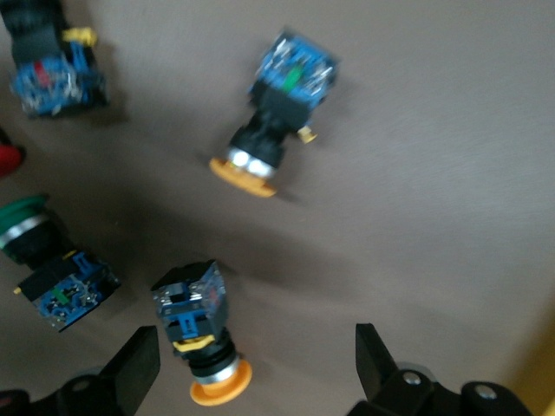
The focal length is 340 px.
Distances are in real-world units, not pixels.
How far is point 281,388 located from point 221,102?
0.19 metres

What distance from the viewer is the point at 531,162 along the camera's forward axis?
187 mm

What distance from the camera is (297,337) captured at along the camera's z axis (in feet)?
0.72

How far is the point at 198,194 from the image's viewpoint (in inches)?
8.15

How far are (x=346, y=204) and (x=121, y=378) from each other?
0.14 m

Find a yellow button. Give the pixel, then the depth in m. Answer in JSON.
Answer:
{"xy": [205, 338], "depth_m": 0.186}

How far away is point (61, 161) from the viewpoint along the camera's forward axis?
0.21 meters

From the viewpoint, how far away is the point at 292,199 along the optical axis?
0.20 metres

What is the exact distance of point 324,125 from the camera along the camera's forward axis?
7.60 inches

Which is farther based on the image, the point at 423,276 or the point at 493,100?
the point at 423,276

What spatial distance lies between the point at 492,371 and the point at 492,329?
29mm

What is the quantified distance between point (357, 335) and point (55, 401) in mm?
110

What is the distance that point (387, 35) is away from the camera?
0.18 m

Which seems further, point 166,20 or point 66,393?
point 166,20

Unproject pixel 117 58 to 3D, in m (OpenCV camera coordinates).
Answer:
(-0.095, -0.089, 0.195)

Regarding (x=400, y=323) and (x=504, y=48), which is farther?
(x=400, y=323)

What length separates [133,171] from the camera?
0.21m

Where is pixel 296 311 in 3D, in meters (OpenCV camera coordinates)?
(0.011, 0.066, 0.217)
